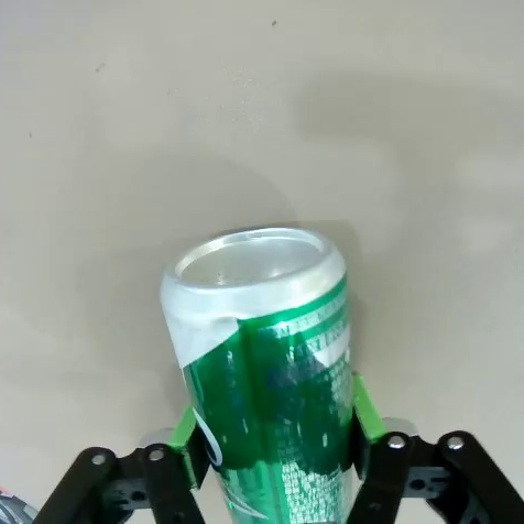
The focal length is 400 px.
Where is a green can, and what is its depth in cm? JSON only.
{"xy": [261, 330], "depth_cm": 9.3}
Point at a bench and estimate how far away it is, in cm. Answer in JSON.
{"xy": [63, 132], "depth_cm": 13.5}
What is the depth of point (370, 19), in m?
0.104
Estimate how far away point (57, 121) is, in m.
0.134
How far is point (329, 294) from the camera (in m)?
0.097
